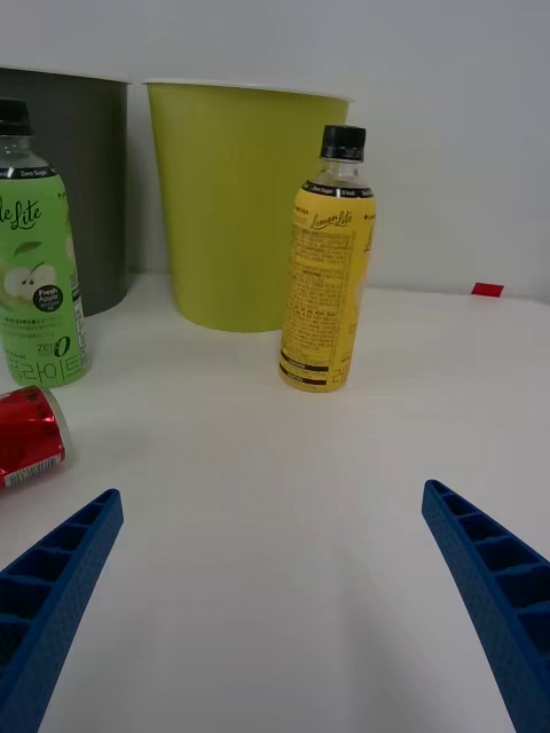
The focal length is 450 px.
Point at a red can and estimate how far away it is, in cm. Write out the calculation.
Position in the image: (28, 438)
Endpoints: (34, 387), (34, 475)
Size in the image = 475 − 387 = 88 px
Actual size ≈ 5.3 cm
Depth = focal length × actual size / size in the image = 450 × 5.3 / 88 = 27.1 cm
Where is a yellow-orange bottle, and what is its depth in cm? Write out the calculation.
Position in the image: (327, 261)
Endpoints: (317, 391), (343, 124)
Size in the image = √((343 − 317)² + (391 − 124)²) = 268 px
Actual size ≈ 20.4 cm
Depth = focal length × actual size / size in the image = 450 × 20.4 / 268 = 34.3 cm
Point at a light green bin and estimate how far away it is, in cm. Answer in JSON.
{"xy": [240, 202], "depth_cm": 40.9}
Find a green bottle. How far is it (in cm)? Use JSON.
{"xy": [38, 293], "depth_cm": 32.8}
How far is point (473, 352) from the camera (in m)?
0.489
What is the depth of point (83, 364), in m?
0.381
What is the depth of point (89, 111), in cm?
39.3
